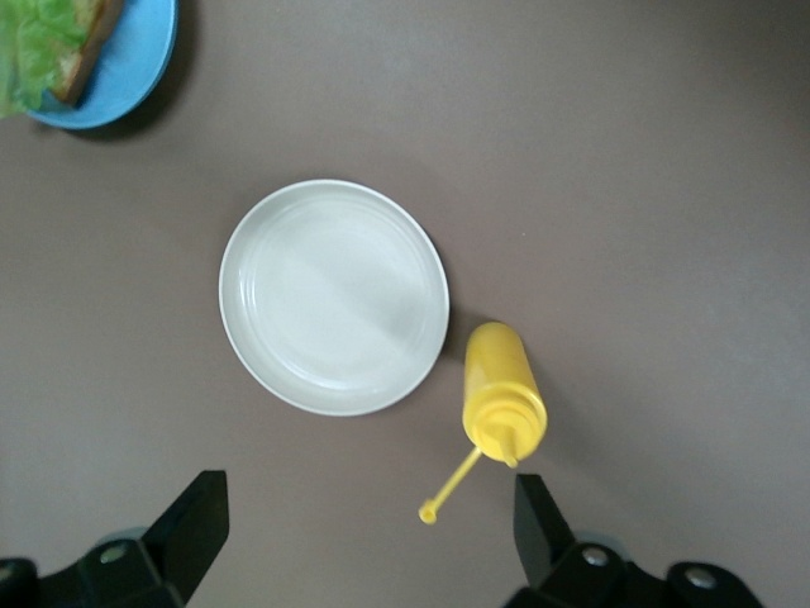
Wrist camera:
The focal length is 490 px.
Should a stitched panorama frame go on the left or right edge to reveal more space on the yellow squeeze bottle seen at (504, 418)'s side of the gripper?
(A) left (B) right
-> (B)
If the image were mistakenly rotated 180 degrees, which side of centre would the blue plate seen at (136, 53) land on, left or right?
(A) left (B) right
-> (B)
